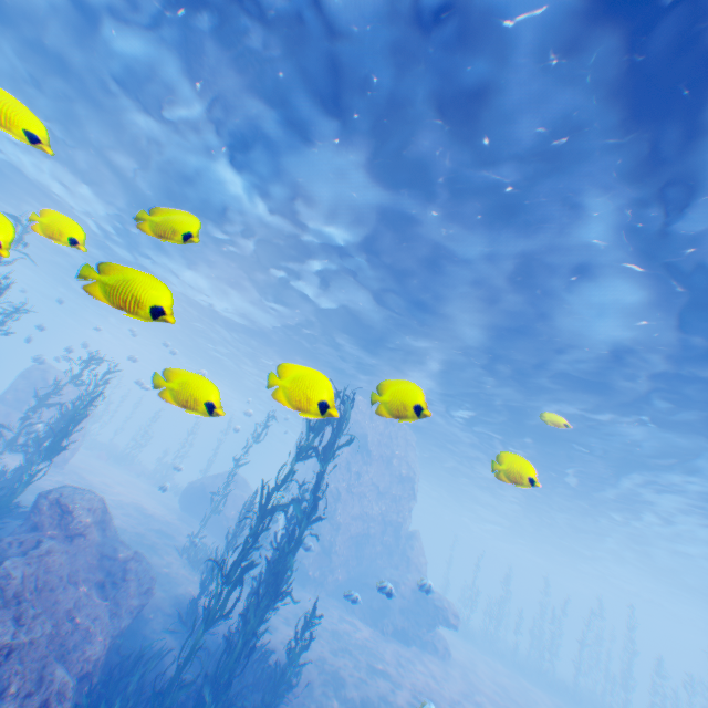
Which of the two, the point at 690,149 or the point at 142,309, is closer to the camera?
the point at 142,309

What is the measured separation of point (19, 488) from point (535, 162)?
15693mm

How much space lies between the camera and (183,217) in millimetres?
3393

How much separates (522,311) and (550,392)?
5.56 meters

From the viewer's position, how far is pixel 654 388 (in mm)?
12727

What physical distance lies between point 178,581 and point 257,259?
531 inches

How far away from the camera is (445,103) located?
784 cm

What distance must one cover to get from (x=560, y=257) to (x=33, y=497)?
2021cm

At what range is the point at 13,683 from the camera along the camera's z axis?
18.9ft

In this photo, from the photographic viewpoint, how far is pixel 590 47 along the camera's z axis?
242 inches

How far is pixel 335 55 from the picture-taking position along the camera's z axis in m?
7.98

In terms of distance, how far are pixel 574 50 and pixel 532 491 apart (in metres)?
30.8

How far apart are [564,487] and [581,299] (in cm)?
2011

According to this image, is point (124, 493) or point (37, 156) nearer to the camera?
point (37, 156)

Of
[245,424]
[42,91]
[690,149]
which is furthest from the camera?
[245,424]

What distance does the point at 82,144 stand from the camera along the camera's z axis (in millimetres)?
15062

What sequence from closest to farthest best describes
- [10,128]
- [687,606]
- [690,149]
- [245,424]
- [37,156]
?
1. [10,128]
2. [690,149]
3. [37,156]
4. [687,606]
5. [245,424]

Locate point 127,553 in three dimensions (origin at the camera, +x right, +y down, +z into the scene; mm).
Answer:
(-6595, 5821, 10320)

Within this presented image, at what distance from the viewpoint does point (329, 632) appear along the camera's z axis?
15484 millimetres

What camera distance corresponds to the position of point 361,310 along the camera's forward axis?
16.8 metres

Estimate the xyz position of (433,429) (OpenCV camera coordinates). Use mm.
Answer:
(6036, 5783, 27016)

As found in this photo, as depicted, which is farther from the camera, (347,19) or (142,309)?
(347,19)

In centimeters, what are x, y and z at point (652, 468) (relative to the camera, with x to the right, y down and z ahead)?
(1487, 571, 1766)
